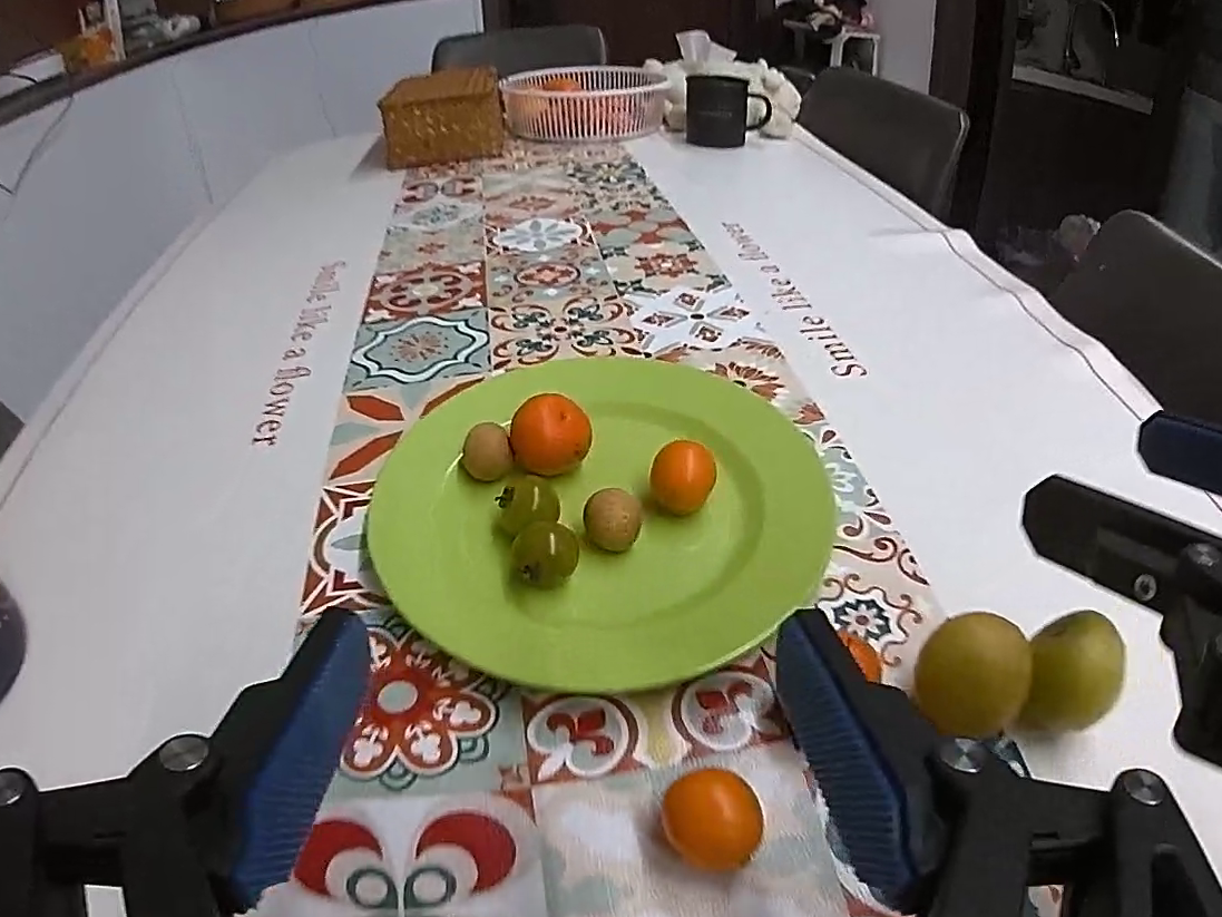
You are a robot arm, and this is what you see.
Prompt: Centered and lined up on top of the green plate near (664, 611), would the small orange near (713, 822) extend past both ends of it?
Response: no

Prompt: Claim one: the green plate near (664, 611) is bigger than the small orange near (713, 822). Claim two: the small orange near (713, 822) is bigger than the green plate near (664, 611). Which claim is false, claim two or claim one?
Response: claim two

